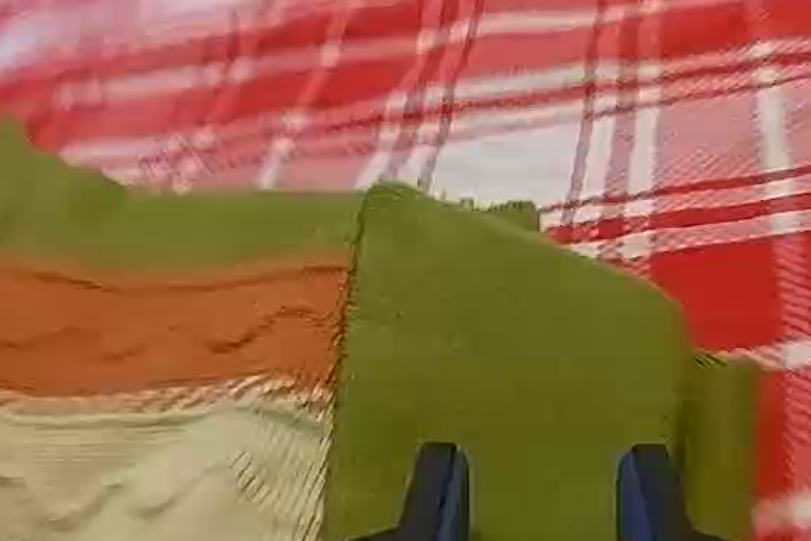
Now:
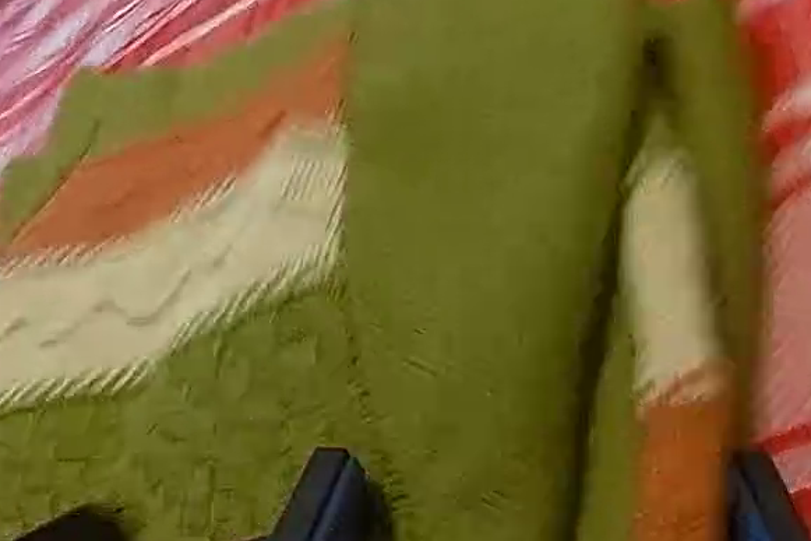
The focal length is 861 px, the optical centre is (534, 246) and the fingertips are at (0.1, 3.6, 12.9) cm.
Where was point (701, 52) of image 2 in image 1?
[721, 447]
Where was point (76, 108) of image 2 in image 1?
out of view
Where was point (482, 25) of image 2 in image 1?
[514, 338]
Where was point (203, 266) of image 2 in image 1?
[133, 501]
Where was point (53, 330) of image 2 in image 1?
out of view
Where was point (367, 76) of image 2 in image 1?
[362, 343]
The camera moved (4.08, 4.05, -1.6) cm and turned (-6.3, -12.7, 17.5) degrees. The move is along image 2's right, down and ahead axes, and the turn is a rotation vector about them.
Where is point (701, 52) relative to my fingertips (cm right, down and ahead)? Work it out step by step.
In image 1: (721, 447)
Lens distortion: small
With the camera's turn undone = (721, 447) rotated by (6.3, 12.7, -17.5) degrees = (969, 263)
Shift in x = 969 - 701 = 268 px
Pixels from centre = 969 - 534 = 435 px
Depth = (focal length · move right - pixels from centre · move ahead) / shift = (861 · 4.08 - 435 · (-1.6)) / 268 = (3512.88 - (-696)) / 268 = 4208.88 / 268 = 15.7 cm
Right of the camera = (x - centre x) · depth / focal length = (701 - 534) · 15.7 / 861 = 3.0 cm
Down from the camera = (y - centre y) · depth / focal length = (52 - 246) · 15.7 / 861 = -3.5 cm
From the fingertips = (right, down, depth) - fingertips = (3.0, -3.5, 15.7) - (0.1, 3.6, 12.9) = (2.9, -7.1, 2.8) cm
Would closing now pinch that exact spot? no
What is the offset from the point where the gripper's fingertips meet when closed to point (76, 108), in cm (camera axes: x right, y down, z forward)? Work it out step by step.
In image 1: out of view, so can't triangulate
Estimated depth ≈ 25.1 cm
Right of the camera ≈ -15.0 cm
Down from the camera ≈ -4.5 cm
From the fingertips = (right, down, depth) - fingertips = (-15.0, -4.5, 25.1) - (0.1, 3.6, 12.9) = (-15.1, -8.1, 12.2) cm
Would closing now pinch that exact spot? no
